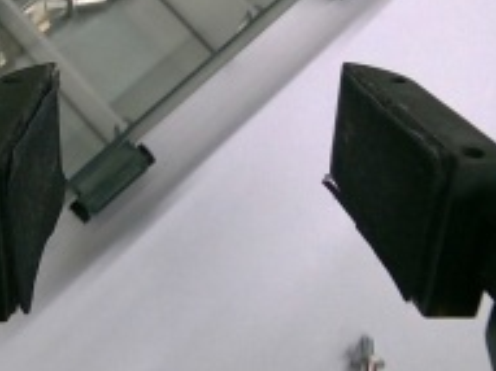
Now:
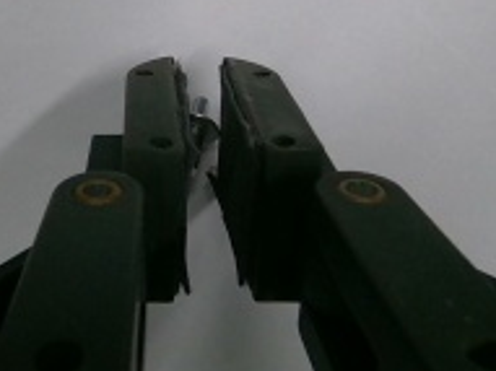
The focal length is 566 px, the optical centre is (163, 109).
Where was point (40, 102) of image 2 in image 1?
[272, 335]
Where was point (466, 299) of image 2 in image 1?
on the gripper
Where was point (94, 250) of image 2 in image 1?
on the gripper
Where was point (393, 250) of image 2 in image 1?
on the gripper
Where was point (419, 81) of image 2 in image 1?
out of view
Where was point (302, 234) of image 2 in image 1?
on the gripper
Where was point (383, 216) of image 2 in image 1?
on the gripper
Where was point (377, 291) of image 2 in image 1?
on the gripper
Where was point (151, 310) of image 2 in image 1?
on the gripper
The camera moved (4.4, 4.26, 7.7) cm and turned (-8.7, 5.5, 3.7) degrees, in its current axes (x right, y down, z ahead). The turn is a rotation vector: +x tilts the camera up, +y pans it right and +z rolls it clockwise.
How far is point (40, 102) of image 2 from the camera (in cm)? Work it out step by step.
Same point in image 1: (272, 335)
Lens distortion: small
Without the rotation = (272, 335) rotated by (8.7, -5.5, -3.7) degrees = (224, 233)
Shift in x = 224 − 40 = 184 px
Pixels from centre = 224 − 163 = 61 px
Depth = (focal length × move right − pixels from centre × move ahead) ÷ shift = (566 × 4.4 − 61 × 7.7) ÷ 184 = (2490.4 − 469.7) ÷ 184 = 2020.7 ÷ 184 = 11.0 cm
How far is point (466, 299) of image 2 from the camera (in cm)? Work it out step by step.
Same point in image 1: it moves with the camera, so can't triangulate
Depth ≈ 5.5 cm
